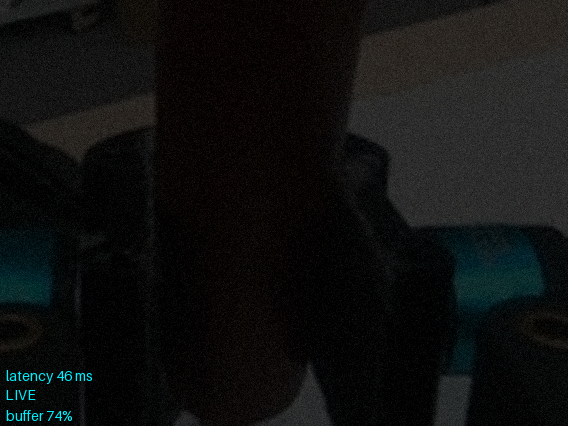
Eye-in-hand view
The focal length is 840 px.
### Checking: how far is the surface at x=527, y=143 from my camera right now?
51 cm

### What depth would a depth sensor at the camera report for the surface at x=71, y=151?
56 cm

